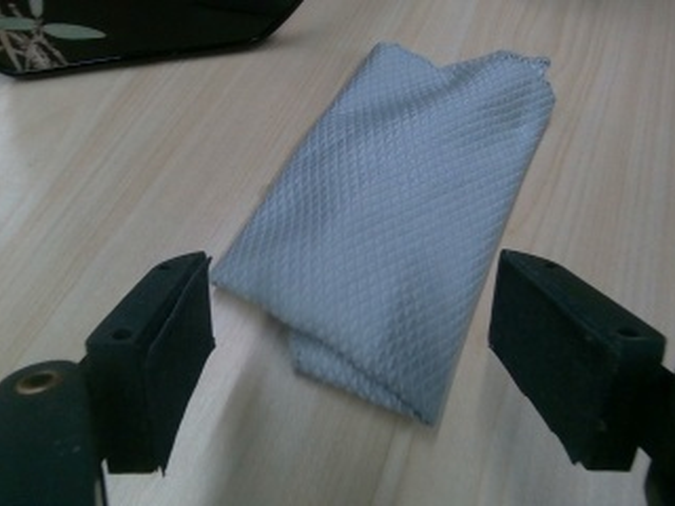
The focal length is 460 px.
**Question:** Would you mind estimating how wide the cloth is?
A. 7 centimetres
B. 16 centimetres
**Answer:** A

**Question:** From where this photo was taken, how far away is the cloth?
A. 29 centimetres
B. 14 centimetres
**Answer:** B

